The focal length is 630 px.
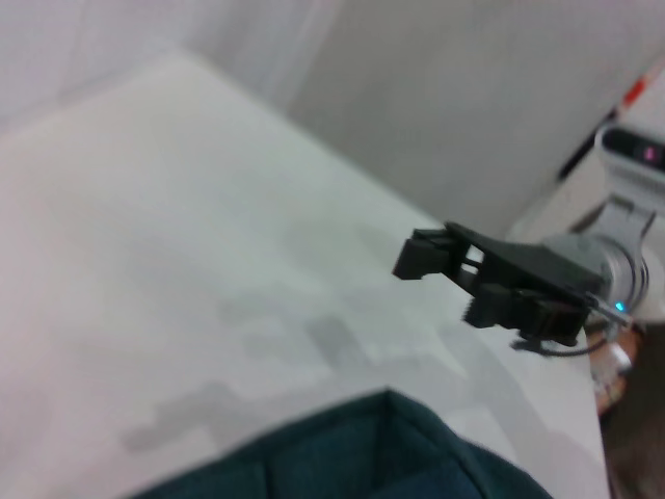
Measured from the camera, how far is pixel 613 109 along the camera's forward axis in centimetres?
140.6

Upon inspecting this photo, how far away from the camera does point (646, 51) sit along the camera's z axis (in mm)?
1337

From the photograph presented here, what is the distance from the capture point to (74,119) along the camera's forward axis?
1.747ft

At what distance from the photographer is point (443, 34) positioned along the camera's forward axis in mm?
1385

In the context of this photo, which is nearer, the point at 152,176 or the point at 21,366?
the point at 21,366

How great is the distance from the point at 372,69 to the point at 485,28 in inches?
10.15

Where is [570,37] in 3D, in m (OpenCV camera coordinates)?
(0.516, -0.452, 1.346)

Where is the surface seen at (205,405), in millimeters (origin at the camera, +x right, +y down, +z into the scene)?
(-77, 98, 405)

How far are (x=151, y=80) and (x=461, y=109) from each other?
976mm

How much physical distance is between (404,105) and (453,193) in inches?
10.21

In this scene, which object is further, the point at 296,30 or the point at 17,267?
the point at 296,30

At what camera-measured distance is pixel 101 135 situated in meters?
0.536

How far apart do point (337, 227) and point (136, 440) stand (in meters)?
0.322

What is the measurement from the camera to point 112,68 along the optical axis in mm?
600

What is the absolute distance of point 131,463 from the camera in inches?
13.96

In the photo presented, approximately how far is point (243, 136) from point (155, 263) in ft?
0.761

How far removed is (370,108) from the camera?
1.501 meters

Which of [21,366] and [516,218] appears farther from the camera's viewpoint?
[516,218]

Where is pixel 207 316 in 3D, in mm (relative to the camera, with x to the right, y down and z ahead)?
(-86, 47, 460)

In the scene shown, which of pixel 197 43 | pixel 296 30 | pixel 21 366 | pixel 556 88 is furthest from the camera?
pixel 556 88

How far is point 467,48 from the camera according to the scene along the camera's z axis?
1.391 m

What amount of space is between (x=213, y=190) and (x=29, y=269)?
19.4 centimetres

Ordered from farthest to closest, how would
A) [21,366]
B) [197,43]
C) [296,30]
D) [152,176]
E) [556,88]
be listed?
[556,88]
[296,30]
[197,43]
[152,176]
[21,366]
